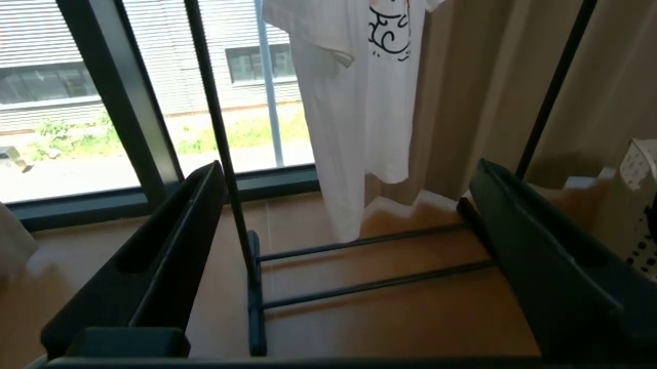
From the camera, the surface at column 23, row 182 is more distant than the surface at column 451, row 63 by 45.3 cm.
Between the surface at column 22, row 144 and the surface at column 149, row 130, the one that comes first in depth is the surface at column 149, row 130.
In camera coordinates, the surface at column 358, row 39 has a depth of 55.3 cm.
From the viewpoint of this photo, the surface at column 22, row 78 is 132.7 cm away.
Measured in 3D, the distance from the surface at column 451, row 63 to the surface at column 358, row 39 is 44.0 cm.
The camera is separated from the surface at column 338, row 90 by 50.9 cm.
